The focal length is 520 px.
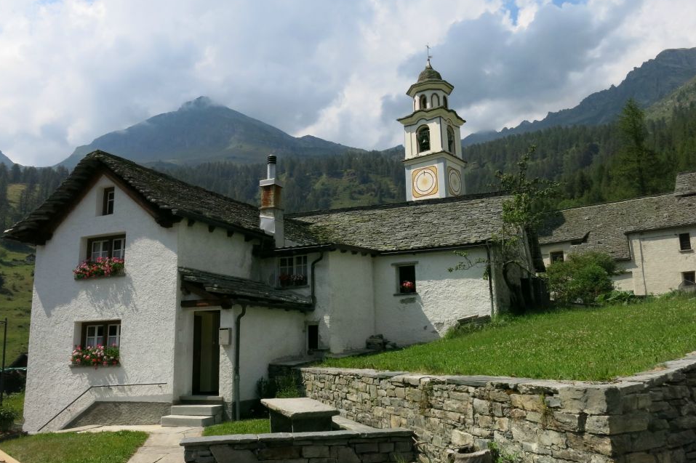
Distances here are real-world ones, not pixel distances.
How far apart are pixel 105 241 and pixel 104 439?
22.9 feet

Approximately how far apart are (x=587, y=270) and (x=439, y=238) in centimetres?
1082

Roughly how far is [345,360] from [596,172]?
73.9m

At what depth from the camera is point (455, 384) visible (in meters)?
7.61

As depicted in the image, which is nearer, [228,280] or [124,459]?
[124,459]

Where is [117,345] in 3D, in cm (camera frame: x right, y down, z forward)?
(-670, 332, 1508)

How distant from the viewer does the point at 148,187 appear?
607 inches

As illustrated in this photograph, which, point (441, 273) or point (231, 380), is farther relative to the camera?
point (441, 273)

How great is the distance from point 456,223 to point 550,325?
6408mm

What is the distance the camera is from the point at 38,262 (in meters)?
16.8

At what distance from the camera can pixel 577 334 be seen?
12.3m

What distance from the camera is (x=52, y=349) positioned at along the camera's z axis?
15.9 meters

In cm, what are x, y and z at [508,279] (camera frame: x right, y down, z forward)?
(615, 184, 2008)

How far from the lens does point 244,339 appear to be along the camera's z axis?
14.1 meters

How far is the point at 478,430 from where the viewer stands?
708 centimetres

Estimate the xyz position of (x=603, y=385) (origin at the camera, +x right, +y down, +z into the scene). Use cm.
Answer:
(272, 164, 561)

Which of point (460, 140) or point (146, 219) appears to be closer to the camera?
point (146, 219)

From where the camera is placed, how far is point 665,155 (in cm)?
6220

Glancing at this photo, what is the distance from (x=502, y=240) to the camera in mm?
18879

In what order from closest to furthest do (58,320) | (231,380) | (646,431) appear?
1. (646,431)
2. (231,380)
3. (58,320)

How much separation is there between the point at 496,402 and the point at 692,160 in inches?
2586

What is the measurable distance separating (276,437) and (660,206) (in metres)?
37.4

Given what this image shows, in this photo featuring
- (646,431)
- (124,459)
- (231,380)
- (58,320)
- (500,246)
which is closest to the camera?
(646,431)
